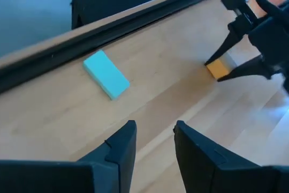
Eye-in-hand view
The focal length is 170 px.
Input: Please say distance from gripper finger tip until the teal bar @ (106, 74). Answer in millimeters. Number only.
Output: 136
